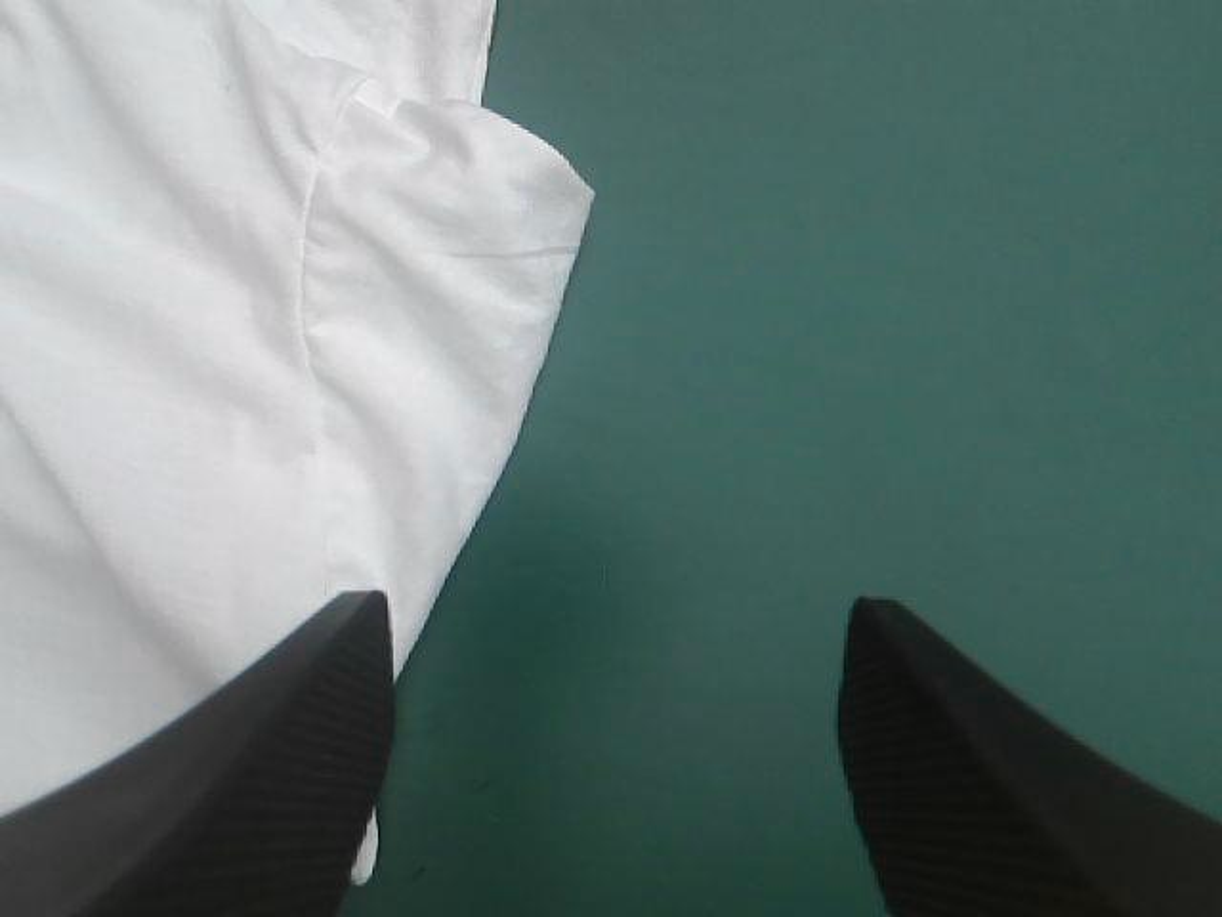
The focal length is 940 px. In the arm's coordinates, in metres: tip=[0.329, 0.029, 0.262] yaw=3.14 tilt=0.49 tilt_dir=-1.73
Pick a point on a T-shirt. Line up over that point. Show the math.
T-shirt: pixel (212, 365)
Where the gripper would land: (561, 584)
Gap right in the picture ≈ -0.104 m
Gap up in the picture ≈ 0.063 m
Picture right, in the arm's axes = (cos(yaw), sin(yaw)) = (cos(3.14), sin(3.14)) = (-1.000, 0.002)
Picture up, in the arm's axes = (-sin(yaw), cos(yaw)) = (-0.002, -1.000)
Move = gap right × picture right + gap up × picture up = -0.104 × (-1.000, 0.002) + 0.063 × (-0.002, -1.000) = (0.104, -0.063) m
New position = tip + move = (0.329, 0.029) + (0.104, -0.063) = (0.433, -0.034) m
Length of the move = √(0.104² + (-0.063)²) = 0.122 m
Lined up already (within 0.02 m)? 0.122 ≥ 0.02, so no
